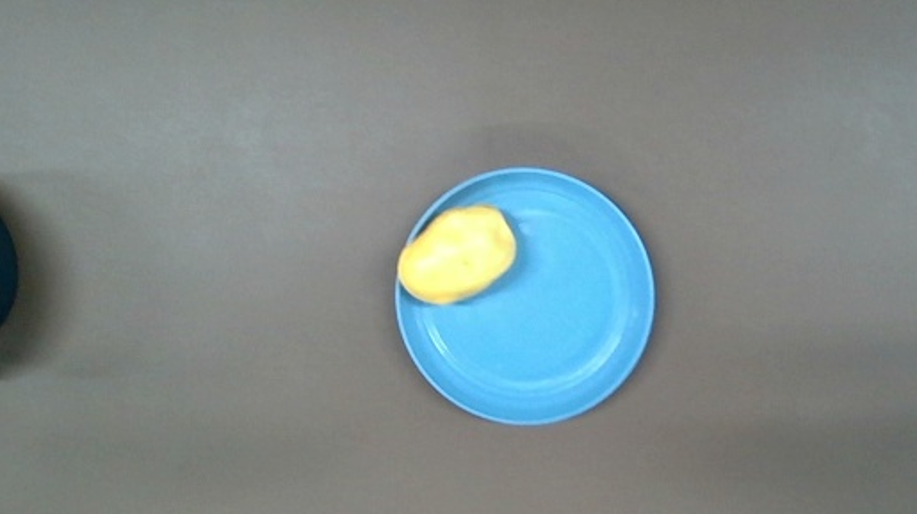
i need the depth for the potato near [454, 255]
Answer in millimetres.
504 mm
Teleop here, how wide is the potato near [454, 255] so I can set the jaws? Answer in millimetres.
90 mm
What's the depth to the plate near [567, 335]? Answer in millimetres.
552 mm
